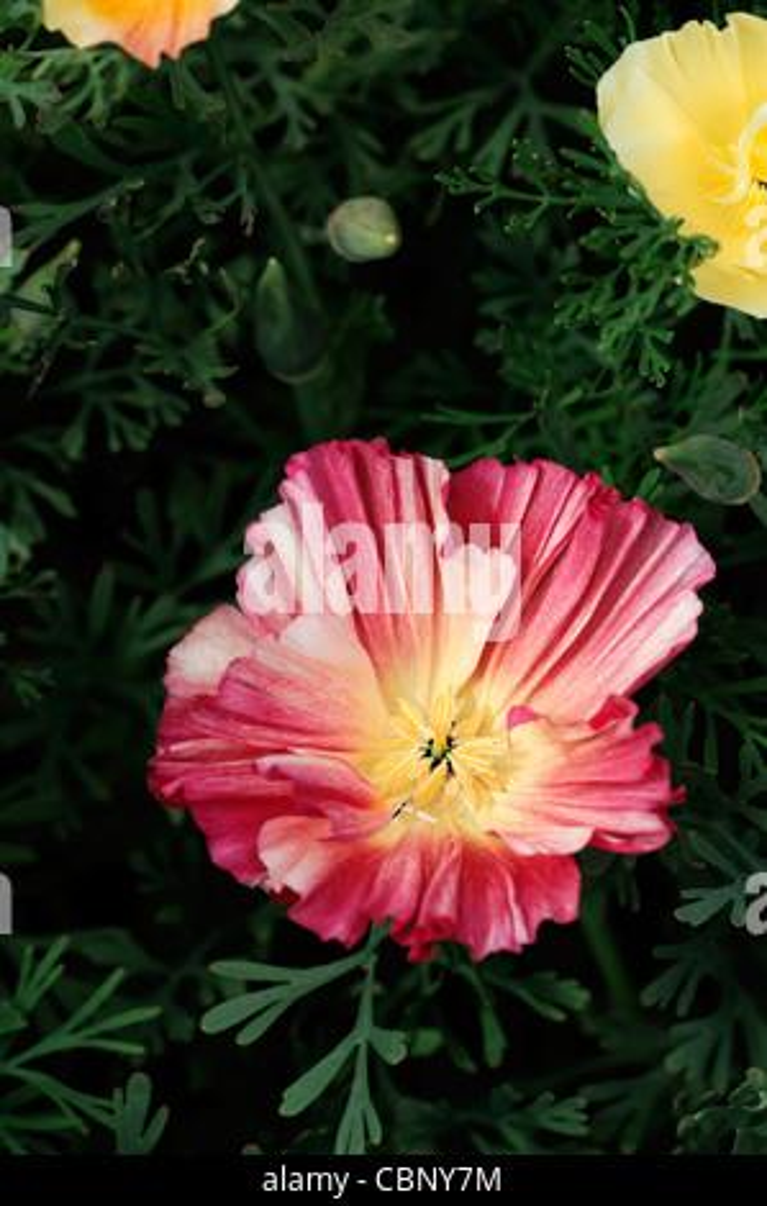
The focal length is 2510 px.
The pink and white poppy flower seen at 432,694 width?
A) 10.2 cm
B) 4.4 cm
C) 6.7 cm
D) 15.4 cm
C)
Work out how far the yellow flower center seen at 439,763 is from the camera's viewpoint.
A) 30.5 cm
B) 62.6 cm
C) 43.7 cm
A)
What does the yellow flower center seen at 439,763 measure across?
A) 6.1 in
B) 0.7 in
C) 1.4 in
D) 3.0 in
B)
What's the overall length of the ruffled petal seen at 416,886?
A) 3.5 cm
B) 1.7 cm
A)
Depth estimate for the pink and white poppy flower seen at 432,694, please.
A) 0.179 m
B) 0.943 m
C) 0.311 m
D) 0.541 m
C)
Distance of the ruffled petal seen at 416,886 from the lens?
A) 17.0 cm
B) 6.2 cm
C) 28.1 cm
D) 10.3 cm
C)
